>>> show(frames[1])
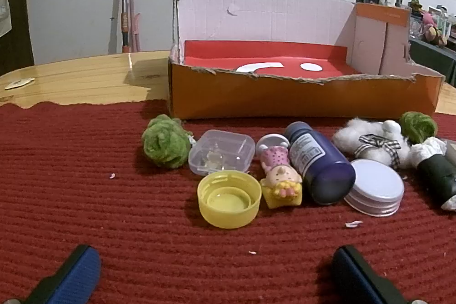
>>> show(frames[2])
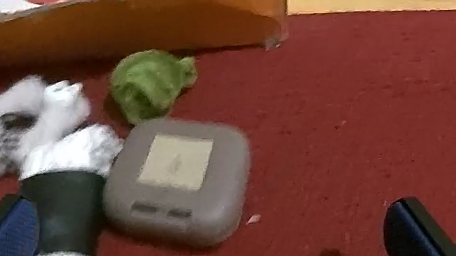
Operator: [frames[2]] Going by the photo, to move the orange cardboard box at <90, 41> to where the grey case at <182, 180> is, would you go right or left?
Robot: Right
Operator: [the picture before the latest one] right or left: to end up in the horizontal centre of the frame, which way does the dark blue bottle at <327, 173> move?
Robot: Left
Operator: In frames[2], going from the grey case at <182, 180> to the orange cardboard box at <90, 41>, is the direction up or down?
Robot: Up
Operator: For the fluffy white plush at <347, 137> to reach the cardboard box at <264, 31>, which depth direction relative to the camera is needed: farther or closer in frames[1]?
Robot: Farther
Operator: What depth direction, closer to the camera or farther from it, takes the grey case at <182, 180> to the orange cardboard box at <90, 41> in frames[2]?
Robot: Farther
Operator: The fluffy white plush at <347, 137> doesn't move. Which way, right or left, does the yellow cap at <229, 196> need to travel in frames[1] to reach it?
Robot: Right
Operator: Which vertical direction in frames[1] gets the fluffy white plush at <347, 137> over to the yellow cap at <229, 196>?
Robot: Down
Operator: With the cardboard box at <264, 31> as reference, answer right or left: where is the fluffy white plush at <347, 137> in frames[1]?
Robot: Right
